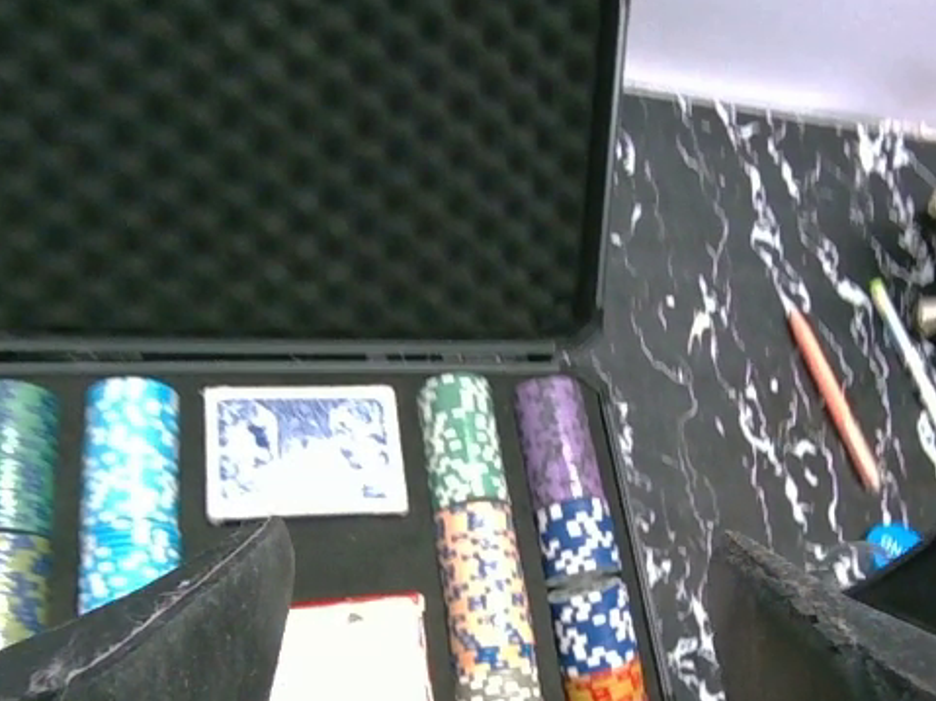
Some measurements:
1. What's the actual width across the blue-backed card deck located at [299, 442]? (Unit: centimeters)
9.0 centimetres.
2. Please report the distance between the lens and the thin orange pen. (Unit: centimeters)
59.2 centimetres.
